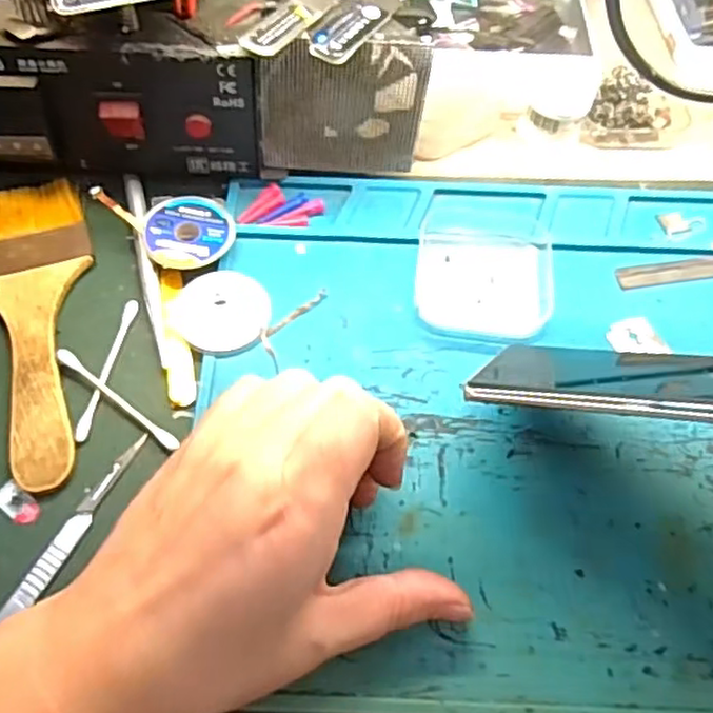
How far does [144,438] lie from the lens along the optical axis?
30.2 centimetres

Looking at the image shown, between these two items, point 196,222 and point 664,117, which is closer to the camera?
point 196,222

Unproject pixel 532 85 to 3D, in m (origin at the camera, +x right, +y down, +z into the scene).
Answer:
(0.107, -0.165, 0.426)

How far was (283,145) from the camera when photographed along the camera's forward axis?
361 millimetres

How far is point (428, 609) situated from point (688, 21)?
415 millimetres

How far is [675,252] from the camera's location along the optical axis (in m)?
0.37

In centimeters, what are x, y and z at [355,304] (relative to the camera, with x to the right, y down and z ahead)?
(-0.1, -2.5, 34.0)

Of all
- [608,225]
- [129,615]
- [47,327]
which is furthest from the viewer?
[608,225]

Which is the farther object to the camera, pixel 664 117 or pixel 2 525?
pixel 664 117

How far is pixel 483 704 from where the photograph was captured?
0.853 ft

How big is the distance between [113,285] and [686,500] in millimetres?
269

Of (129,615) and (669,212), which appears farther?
(669,212)

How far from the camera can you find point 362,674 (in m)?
0.26

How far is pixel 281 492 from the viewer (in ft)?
0.76

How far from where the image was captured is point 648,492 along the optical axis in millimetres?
303

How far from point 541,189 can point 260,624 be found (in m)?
0.26

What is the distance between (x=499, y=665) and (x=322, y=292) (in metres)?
0.17

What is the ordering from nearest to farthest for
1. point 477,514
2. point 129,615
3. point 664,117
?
point 129,615, point 477,514, point 664,117

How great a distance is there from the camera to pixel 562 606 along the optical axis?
279 mm

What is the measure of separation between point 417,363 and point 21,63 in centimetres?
22.4

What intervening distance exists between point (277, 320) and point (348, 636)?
0.462 feet

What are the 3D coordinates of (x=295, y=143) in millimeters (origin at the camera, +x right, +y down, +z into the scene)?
(-32, -111, 362)

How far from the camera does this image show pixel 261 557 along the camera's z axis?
225mm
